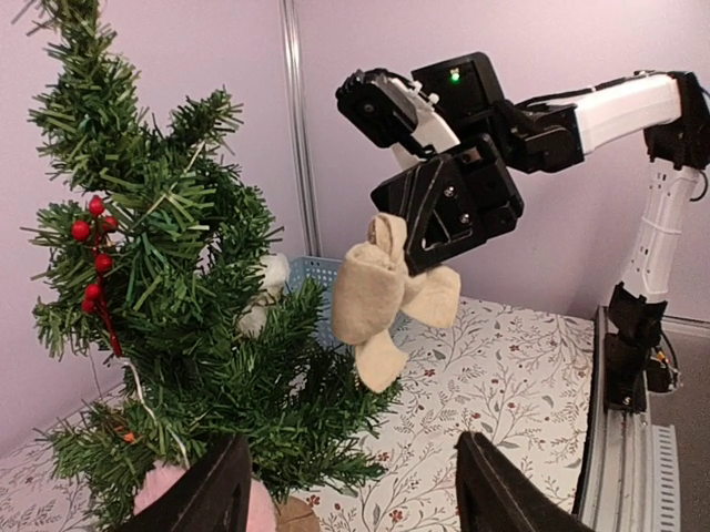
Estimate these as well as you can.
What is the true 3D distance from the spot at x=79, y=498 to the spot at x=636, y=18 in inches? 45.6
What distance is there between the spot at x=447, y=460 and the spot at x=88, y=376 in inches? 23.6
Judging by depth only, is the spot at x=637, y=356 nearer to the viewer than the spot at x=254, y=152? Yes
Estimate the distance that separates the spot at x=254, y=152 and the spot at x=60, y=235. Report lengths in inches. 28.8
Checking: how far is the spot at x=79, y=498 from my camera right now in inches? 13.5
Find the depth of the spot at x=60, y=235. Report lengths in inches. 5.5
I want to know how far the spot at x=447, y=460 is from the camera. Report lengths in inches. 16.2
